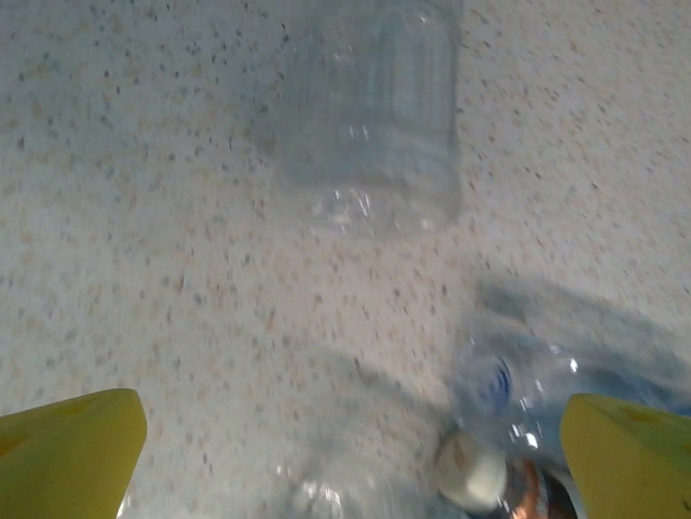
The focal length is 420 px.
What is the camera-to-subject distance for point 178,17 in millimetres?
165

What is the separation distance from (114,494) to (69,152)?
0.407 feet

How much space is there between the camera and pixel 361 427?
19.8 cm

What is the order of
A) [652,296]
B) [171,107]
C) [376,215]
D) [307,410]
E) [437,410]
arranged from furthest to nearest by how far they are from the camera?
[652,296] > [437,410] > [307,410] > [171,107] > [376,215]

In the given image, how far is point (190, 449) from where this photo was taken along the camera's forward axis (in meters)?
0.171

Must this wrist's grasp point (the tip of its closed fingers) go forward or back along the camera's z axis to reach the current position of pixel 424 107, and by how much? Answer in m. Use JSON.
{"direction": "forward", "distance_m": 0.028}

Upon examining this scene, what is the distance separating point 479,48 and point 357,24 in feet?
0.376

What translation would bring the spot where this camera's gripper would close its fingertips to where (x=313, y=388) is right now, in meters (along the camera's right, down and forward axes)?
(-0.016, 0.024, 0.097)

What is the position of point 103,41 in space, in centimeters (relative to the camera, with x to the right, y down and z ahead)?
(-9.1, -8.1, 15.6)

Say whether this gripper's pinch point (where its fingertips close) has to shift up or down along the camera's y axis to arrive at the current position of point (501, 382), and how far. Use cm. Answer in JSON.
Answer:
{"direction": "down", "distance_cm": 2.0}

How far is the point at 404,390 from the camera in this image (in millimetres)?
206

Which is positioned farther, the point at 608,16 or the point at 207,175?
the point at 608,16

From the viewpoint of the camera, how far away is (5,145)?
147 millimetres

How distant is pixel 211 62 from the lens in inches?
6.69

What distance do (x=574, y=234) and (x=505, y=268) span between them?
0.178ft

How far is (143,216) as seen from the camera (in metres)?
0.163

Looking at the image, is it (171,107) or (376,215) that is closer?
(376,215)

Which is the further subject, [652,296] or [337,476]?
[652,296]

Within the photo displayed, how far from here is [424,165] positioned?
0.386 feet

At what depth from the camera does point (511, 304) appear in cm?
22.8

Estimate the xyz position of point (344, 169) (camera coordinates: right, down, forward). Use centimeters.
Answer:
(0.0, -2.5, 11.9)

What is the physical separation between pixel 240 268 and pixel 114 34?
0.331 feet

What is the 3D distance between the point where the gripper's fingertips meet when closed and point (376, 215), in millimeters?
72

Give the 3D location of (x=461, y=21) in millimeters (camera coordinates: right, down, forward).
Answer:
(59, -121, 212)

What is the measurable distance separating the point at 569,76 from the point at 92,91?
242 mm

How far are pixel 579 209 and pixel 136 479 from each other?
0.261 meters

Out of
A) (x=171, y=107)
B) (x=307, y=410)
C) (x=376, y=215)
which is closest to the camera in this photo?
(x=376, y=215)
